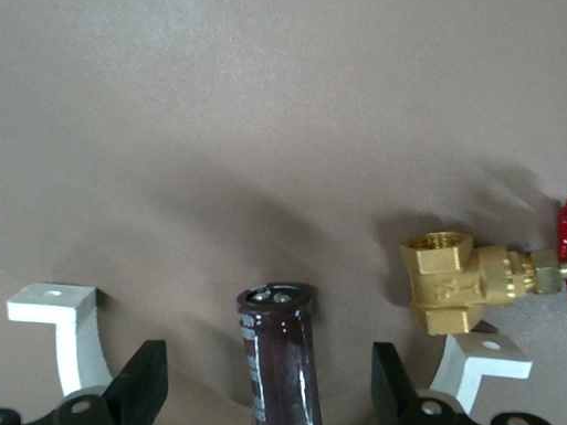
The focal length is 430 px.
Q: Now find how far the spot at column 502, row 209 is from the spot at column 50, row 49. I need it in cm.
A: 19.0 cm.
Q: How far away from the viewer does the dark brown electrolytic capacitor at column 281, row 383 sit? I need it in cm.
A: 15.9 cm.
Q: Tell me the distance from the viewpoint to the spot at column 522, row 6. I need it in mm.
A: 158 mm.
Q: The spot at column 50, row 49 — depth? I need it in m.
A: 0.167 m.
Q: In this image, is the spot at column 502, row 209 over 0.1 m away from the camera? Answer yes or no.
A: Yes.
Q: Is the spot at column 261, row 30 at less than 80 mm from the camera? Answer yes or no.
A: No.
